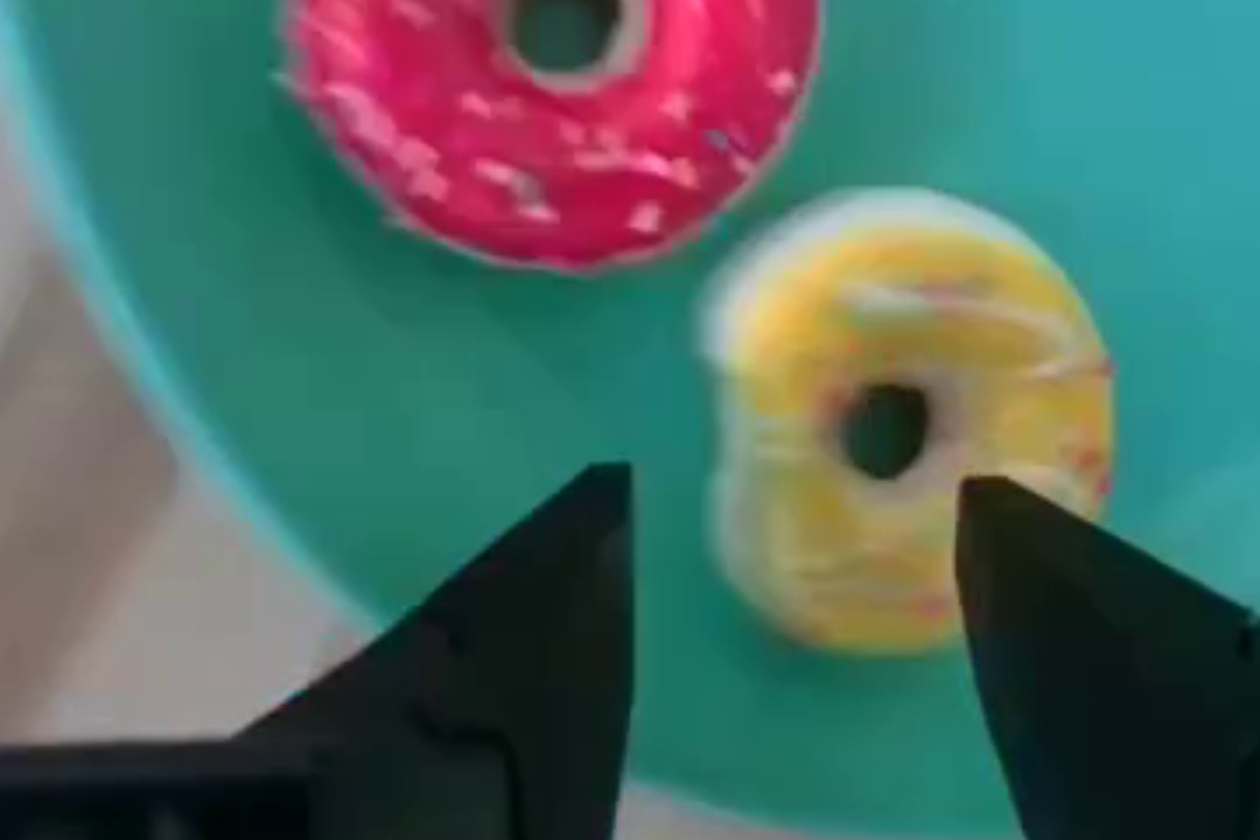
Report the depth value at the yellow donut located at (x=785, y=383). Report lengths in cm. Its depth is about 12.4 centimetres.
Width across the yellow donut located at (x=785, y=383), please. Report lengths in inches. Maybe 1.8 inches.
